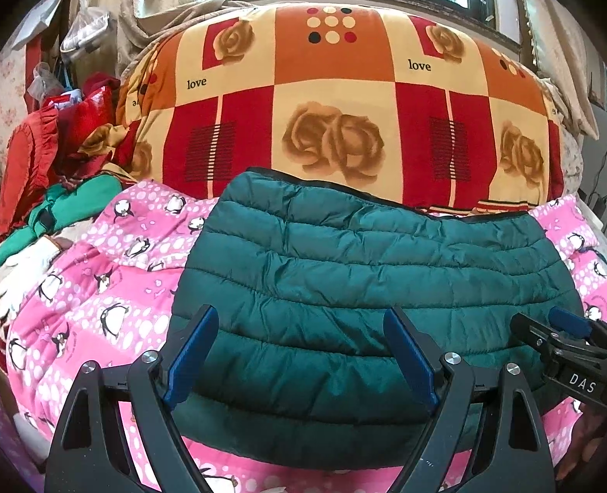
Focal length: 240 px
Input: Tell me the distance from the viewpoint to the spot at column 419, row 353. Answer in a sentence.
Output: The camera is separated from the spot at column 419, row 353 by 0.077 metres.
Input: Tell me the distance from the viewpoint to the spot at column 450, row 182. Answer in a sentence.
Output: The camera is separated from the spot at column 450, row 182 by 0.426 metres.
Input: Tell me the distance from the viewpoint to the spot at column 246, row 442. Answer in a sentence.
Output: The camera is separated from the spot at column 246, row 442 by 0.107 metres.
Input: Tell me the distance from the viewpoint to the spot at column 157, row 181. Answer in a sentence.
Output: The camera is separated from the spot at column 157, row 181 by 0.477 metres.
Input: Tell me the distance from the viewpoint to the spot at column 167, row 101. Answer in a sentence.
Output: The camera is separated from the spot at column 167, row 101 by 0.456 metres.
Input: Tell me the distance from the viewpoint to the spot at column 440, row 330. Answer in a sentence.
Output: The camera is separated from the spot at column 440, row 330 by 0.140 metres.
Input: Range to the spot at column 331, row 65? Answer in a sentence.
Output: The spot at column 331, row 65 is at a depth of 0.397 metres.
